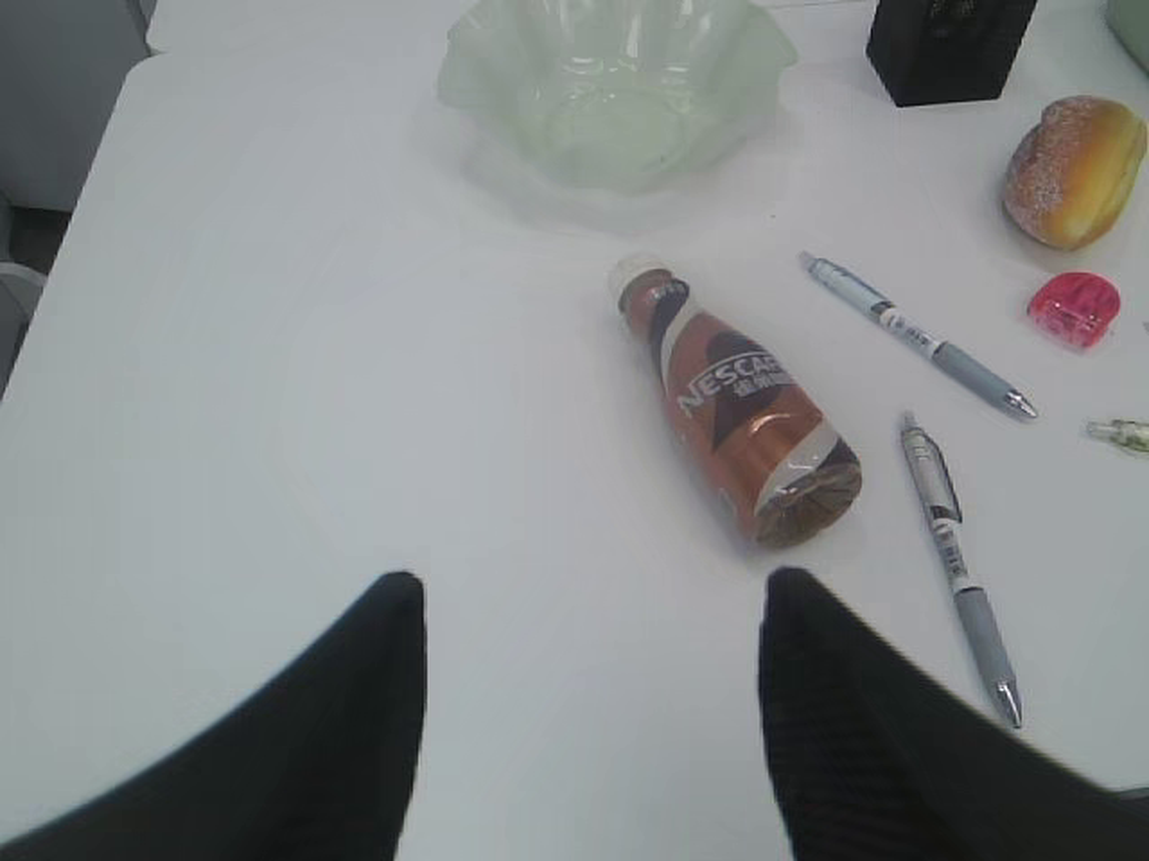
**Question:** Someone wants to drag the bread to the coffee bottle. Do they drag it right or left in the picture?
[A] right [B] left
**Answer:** B

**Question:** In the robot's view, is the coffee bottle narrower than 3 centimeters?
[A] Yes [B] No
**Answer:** B

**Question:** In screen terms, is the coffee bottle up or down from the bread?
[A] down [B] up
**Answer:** A

